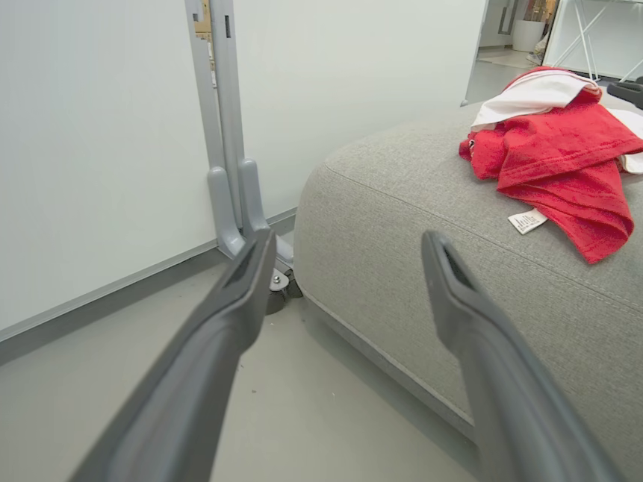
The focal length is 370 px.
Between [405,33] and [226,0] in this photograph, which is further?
[405,33]

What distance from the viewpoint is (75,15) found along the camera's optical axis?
474 mm

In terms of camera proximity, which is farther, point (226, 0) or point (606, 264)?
point (226, 0)

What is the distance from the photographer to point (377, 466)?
0.505m

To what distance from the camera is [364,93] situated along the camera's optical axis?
92.8cm

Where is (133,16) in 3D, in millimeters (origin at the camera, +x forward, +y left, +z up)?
(520, 274, 328)

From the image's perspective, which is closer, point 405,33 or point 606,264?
point 606,264

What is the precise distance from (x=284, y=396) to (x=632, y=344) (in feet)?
1.504

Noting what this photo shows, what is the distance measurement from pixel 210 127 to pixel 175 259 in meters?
0.272

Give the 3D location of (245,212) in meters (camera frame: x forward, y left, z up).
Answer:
(0.802, 0.164, 0.063)

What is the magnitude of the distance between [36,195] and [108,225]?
115 millimetres

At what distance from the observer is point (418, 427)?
0.549 m

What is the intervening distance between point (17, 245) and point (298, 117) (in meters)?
0.554

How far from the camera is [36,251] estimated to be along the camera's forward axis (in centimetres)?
56.8

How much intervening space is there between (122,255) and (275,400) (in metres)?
0.371

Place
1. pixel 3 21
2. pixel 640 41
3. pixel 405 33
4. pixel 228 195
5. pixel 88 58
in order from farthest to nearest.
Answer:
pixel 640 41, pixel 405 33, pixel 228 195, pixel 88 58, pixel 3 21

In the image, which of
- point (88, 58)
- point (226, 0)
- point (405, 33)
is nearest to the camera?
point (88, 58)

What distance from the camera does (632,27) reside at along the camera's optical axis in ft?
9.390

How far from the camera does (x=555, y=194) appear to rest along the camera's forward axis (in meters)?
0.355

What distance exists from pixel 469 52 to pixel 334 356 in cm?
112.3

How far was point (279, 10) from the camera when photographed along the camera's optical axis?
0.667m

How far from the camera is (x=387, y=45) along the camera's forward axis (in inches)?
35.93

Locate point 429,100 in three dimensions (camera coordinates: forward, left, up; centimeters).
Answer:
(116.1, -35.3, 45.9)
